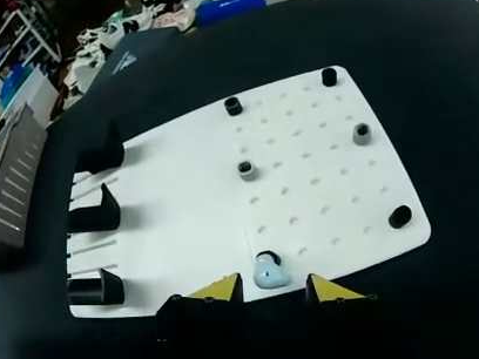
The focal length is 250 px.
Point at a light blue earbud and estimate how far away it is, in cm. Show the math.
Pixel: (270, 269)
Opposite edges: (257, 284), (279, 263)
Size in the image = sqrt((279 - 257)**2 + (284 - 263)**2) = 30 px
Actual size ~ 1.3 cm
Depth = focal length * actual size / size in the image = 250 * 1.3 / 30 = 10.8 cm
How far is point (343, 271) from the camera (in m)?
0.130
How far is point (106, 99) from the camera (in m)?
0.272
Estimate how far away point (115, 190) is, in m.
0.186
